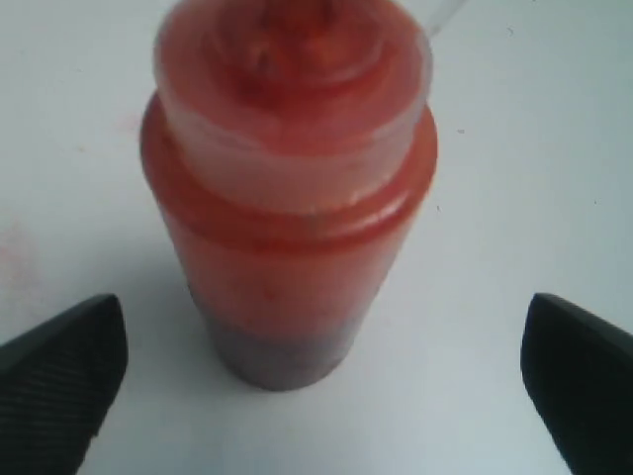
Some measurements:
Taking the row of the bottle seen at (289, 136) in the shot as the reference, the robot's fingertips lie below it.
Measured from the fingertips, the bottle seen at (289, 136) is 5.8 cm away.
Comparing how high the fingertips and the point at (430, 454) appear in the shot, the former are higher.
